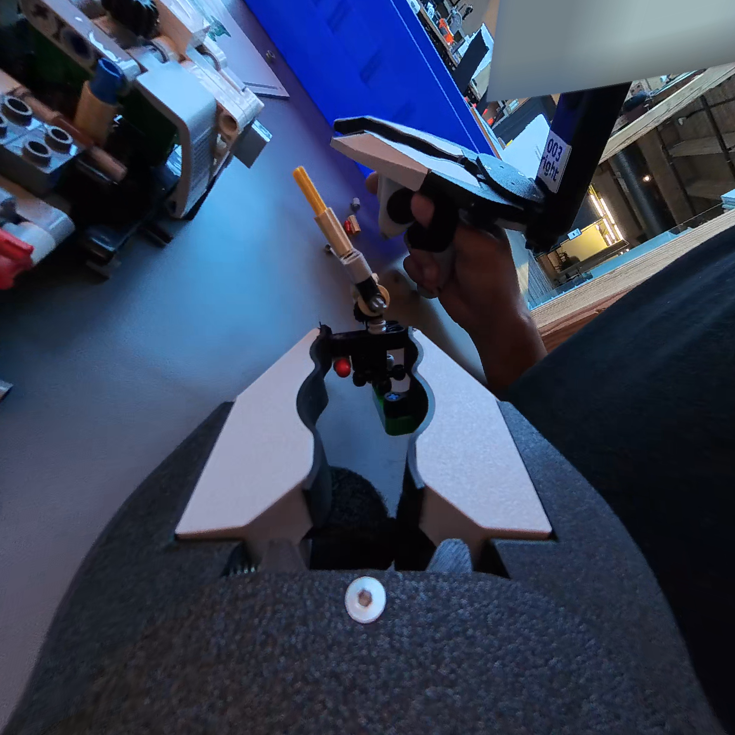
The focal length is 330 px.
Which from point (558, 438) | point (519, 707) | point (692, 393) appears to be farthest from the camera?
point (558, 438)

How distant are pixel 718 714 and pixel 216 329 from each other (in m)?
0.26

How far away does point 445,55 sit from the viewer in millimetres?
3867

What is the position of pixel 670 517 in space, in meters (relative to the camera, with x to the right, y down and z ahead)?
(0.141, 0.070, 0.153)

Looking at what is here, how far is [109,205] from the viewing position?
0.10 meters

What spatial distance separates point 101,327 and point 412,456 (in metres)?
0.12

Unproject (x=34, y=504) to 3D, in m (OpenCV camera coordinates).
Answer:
(-0.089, 0.037, 0.089)

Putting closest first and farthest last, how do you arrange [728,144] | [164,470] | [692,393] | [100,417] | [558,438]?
[164,470]
[100,417]
[692,393]
[558,438]
[728,144]

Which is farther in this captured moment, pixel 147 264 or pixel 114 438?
pixel 147 264

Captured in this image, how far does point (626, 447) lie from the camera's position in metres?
0.18

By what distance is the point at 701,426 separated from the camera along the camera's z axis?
0.525ft

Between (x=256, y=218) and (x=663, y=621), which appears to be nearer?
(x=663, y=621)

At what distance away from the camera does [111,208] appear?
104mm

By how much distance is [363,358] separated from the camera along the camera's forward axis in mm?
137

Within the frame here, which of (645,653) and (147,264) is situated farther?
(147,264)

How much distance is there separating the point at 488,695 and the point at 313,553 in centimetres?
9.7

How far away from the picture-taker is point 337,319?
0.722ft

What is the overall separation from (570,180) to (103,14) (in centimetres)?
26.0

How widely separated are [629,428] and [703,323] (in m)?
0.08

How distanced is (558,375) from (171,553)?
272 mm

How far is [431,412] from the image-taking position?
0.09 m

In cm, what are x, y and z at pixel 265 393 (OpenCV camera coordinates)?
(-3.0, 0.8, 9.8)

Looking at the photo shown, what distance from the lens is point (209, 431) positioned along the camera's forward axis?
0.278 feet
